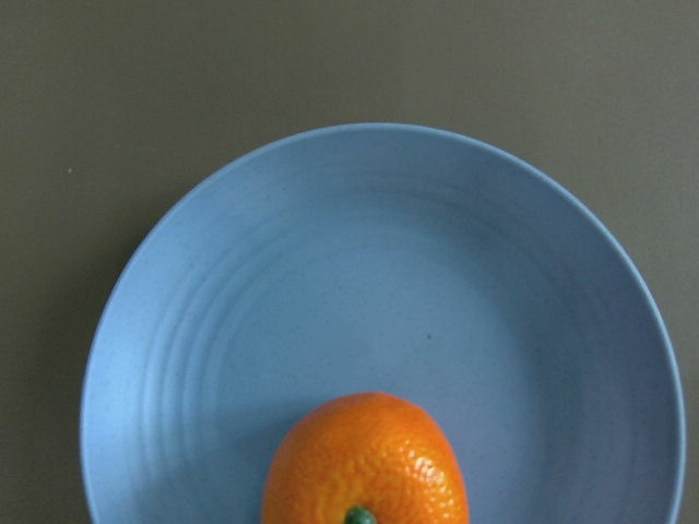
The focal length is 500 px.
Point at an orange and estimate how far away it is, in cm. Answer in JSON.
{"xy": [366, 463], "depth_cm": 16.2}
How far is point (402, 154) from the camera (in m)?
0.205
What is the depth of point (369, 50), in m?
0.234
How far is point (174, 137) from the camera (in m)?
0.237
